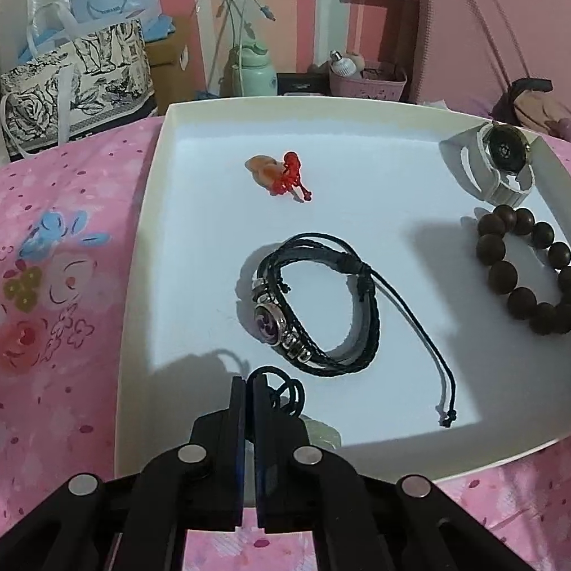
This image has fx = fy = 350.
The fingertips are 2.3cm off the table.
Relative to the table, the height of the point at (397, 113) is 2.5cm.
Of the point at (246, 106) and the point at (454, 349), the point at (454, 349) is lower.
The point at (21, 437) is 0.0cm above the table.
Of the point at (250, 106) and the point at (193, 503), the point at (193, 503) is higher.
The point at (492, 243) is 2.0cm above the table.
